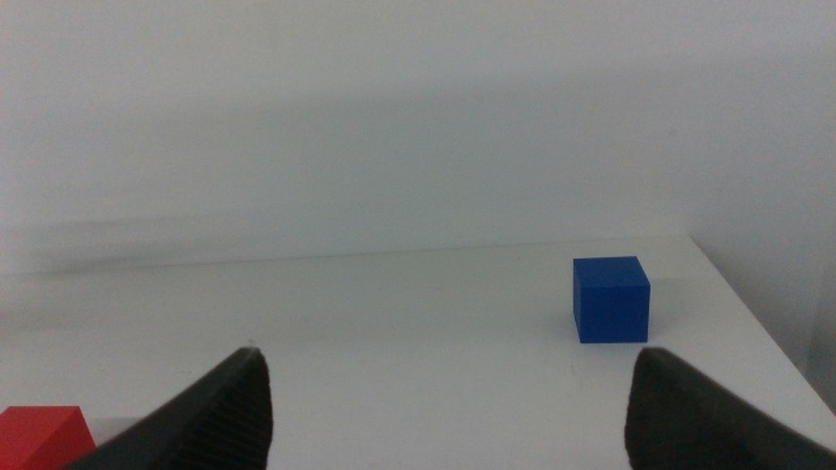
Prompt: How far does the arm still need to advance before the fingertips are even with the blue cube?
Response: 31.0 centimeters

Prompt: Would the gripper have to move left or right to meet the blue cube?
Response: right

